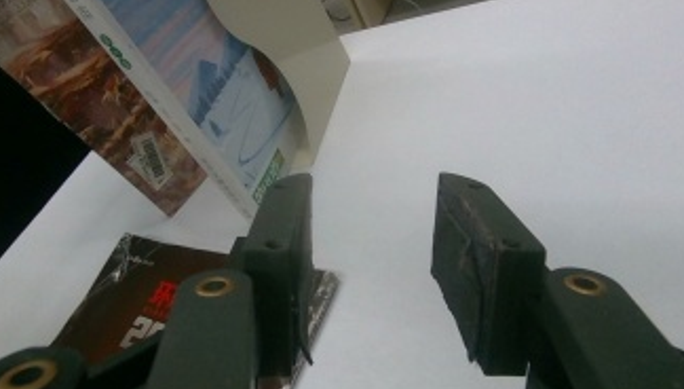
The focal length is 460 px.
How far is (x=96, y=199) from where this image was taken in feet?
1.526

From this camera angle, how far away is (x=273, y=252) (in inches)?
2.95

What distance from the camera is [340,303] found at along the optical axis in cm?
25.9

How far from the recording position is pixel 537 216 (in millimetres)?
243

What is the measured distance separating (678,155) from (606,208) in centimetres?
4.6

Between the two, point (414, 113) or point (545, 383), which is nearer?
point (545, 383)

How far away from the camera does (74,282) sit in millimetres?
386

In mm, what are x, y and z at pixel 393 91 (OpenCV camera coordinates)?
(41, -82, 366)

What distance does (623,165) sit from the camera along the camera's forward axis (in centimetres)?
24.0

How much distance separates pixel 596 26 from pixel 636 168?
133 millimetres

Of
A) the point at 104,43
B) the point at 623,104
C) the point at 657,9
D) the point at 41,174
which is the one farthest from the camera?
the point at 41,174

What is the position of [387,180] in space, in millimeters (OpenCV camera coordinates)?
(30, -9, 306)

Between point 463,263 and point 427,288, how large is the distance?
0.161m

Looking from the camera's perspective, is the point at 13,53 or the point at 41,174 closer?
the point at 13,53

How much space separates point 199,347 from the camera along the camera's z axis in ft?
0.190

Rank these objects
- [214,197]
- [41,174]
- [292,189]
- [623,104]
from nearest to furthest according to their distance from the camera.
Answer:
[292,189] < [623,104] < [214,197] < [41,174]

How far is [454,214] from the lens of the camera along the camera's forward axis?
0.300 ft

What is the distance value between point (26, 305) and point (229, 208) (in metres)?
0.208

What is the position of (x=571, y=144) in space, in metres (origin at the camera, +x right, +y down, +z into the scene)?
(0.130, -0.028, 0.262)

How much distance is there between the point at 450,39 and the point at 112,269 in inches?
12.99

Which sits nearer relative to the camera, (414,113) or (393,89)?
(414,113)

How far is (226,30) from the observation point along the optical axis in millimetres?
285

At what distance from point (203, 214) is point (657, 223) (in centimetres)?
30.1
